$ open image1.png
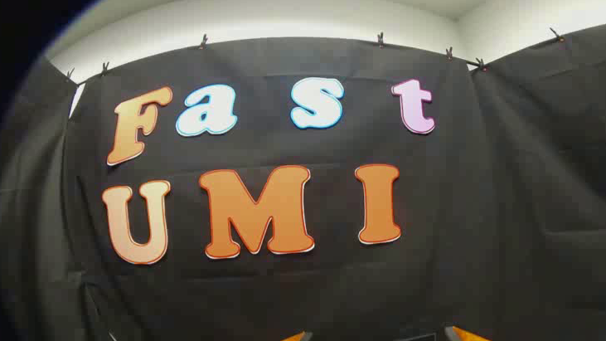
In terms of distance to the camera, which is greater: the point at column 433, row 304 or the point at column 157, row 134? point at column 157, row 134
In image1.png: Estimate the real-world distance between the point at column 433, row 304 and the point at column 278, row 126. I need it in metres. 1.015
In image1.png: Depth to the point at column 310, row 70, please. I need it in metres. 1.118
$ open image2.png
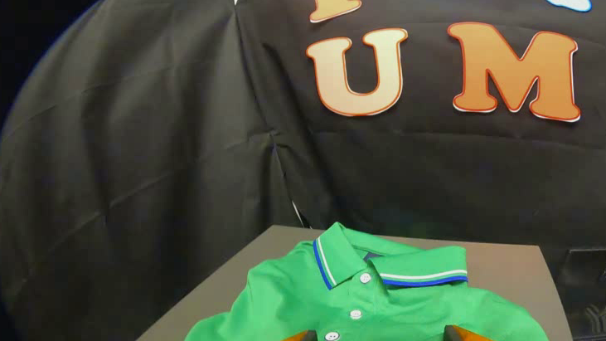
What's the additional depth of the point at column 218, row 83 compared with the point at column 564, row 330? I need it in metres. 0.748
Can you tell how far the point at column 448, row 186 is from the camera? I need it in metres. 0.769
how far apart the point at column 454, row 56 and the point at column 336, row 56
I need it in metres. 0.375
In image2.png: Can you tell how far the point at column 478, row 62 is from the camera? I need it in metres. 0.612
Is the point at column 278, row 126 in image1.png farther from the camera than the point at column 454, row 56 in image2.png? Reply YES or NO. YES
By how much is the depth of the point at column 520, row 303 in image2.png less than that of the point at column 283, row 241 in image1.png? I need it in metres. 0.739
